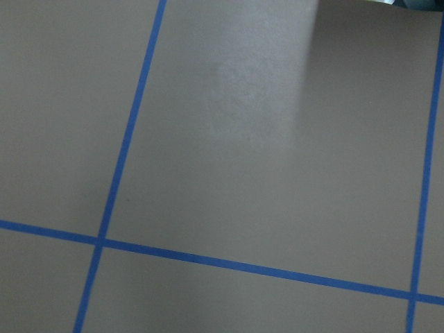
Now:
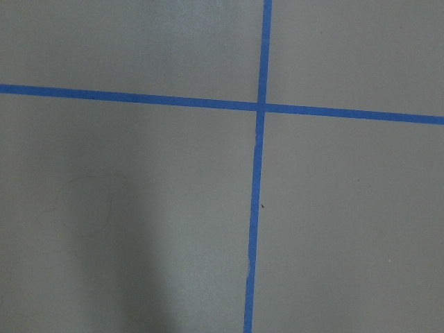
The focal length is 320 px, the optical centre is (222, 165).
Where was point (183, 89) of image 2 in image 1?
[345, 274]
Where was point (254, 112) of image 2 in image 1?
[406, 301]
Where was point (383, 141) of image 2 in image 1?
out of view
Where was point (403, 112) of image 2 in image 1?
out of view
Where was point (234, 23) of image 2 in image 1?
[394, 218]
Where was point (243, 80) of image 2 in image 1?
[399, 270]
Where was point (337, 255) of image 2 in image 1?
out of view
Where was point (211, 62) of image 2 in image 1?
[372, 251]
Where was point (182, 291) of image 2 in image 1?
out of view
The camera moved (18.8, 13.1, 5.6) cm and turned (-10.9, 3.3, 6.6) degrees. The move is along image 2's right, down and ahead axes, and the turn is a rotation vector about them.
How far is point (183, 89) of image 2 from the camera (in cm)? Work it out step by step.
Match in image 1: (345, 274)
Lens distortion: small
Without the rotation = (345, 274) rotated by (10.9, -3.3, -6.6) degrees = (327, 195)
Disparity in x = 327 - 183 = 144 px
Pixels from centre = 327 - 222 = 105 px
Depth = (focal length × move right - pixels from centre × move ahead) / disparity = (320 × 18.8 - 105 × 5.6) / 144 = (6016 - 588) / 144 = 5428 / 144 = 37.7 cm
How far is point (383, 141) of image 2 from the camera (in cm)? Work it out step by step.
Match in image 1: out of view, so can't triangulate
Depth by eye ≈ 40.3 cm
